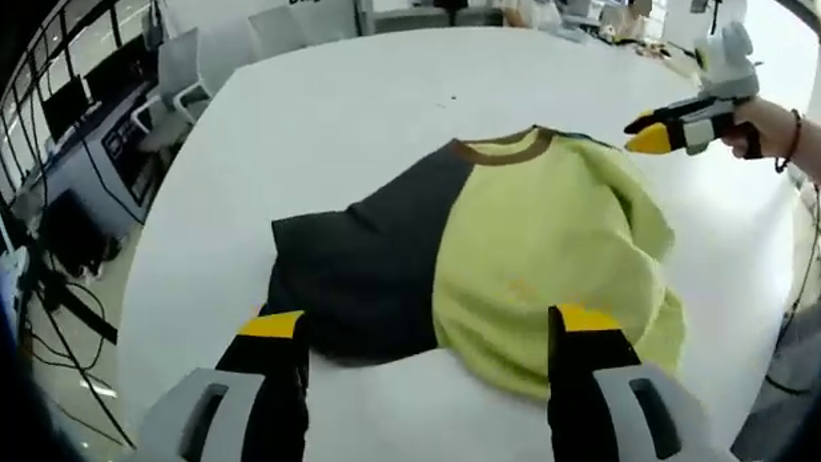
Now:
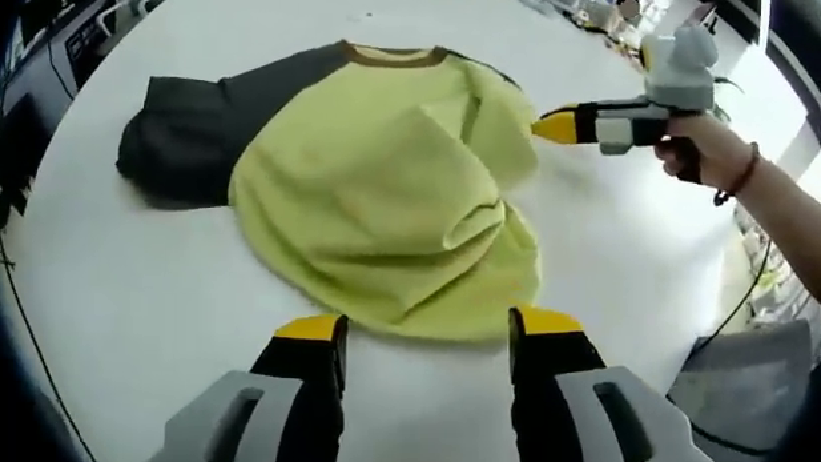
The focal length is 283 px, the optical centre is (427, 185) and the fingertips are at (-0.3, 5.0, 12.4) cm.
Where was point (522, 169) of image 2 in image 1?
[665, 247]
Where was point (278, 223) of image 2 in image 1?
[511, 357]
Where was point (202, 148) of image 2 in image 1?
[382, 292]
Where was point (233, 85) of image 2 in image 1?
[370, 212]
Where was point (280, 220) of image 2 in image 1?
[511, 354]
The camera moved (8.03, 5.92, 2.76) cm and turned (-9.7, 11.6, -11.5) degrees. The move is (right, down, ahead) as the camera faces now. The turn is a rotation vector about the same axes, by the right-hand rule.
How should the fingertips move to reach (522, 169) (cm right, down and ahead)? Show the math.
In image 1: (665, 247)
Lens distortion: too large to triangulate
Depth by eye ≈ 16.7 cm
Right of the camera ≈ 5.9 cm
Down from the camera ≈ -1.0 cm
From the fingertips = (right, down, depth) - fingertips = (5.9, -1.0, 16.7) - (-0.3, 5.0, 12.4) = (6.2, -6.0, 4.3) cm
If I closed now, would that point be between the fingertips? no
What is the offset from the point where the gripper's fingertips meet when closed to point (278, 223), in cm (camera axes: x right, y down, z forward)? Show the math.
In image 1: (511, 357)
Lens distortion: too large to triangulate
Depth by eye ≈ 13.6 cm
Right of the camera ≈ -8.0 cm
Down from the camera ≈ 2.0 cm
From the fingertips = (right, down, depth) - fingertips = (-8.0, 2.0, 13.6) - (-0.3, 5.0, 12.4) = (-7.7, -3.0, 1.2) cm
If I closed now, would that point be between the fingertips? no
